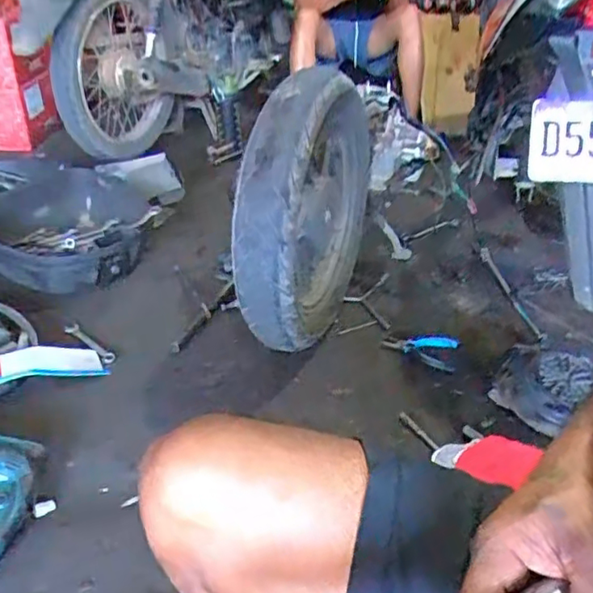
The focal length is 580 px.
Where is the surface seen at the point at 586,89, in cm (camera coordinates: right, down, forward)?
(44.0, -31.5, 88.3)

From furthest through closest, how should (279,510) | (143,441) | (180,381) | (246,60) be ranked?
1. (246,60)
2. (180,381)
3. (143,441)
4. (279,510)

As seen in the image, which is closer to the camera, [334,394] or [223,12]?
[334,394]

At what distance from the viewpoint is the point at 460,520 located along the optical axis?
40.6 cm

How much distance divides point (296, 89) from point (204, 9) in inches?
45.91

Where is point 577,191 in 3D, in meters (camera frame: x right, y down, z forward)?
(0.429, -0.160, 0.887)

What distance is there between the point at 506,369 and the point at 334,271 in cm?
39.5

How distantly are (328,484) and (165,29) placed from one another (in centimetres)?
161.9

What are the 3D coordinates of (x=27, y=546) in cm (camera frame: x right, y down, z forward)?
(-35.7, 33.2, 77.1)

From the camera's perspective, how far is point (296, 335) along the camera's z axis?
101.0cm

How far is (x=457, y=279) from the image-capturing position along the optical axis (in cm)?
138.6

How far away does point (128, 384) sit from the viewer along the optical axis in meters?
1.07

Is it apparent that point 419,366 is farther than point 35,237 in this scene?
No

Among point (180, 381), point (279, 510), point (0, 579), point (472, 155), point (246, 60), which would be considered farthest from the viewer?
point (246, 60)

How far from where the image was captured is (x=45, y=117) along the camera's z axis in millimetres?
1792

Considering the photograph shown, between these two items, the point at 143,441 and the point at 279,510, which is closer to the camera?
the point at 279,510

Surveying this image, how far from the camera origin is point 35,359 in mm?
1041

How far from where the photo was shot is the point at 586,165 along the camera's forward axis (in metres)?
0.88

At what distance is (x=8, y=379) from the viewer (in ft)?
3.24

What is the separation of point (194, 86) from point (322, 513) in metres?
1.64

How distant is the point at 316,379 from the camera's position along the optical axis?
43.05 inches

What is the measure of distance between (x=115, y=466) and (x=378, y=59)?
1623 millimetres

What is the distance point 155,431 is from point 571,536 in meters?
0.81
